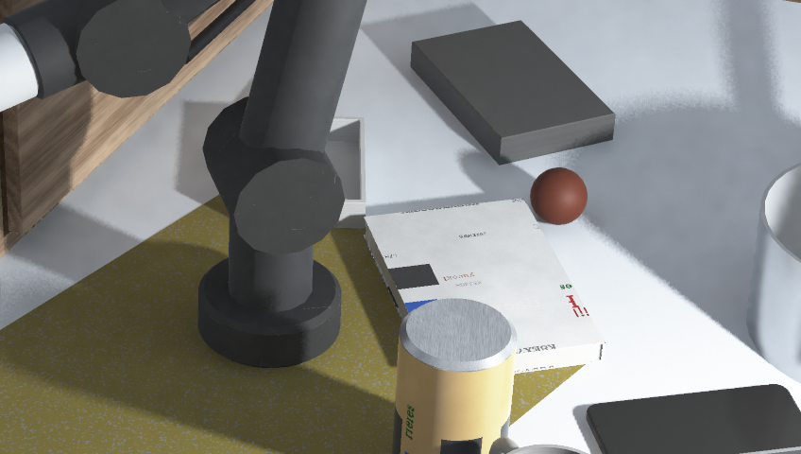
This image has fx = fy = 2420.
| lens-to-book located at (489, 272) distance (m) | 1.72 |
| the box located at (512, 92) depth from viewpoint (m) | 1.91 |
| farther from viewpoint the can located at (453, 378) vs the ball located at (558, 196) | ball |
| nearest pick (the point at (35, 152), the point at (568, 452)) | point at (568, 452) |
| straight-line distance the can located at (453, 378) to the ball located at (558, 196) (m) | 0.33 |
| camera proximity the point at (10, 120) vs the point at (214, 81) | point at (10, 120) |
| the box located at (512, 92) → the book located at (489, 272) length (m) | 0.24 |
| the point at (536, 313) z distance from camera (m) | 1.68 |
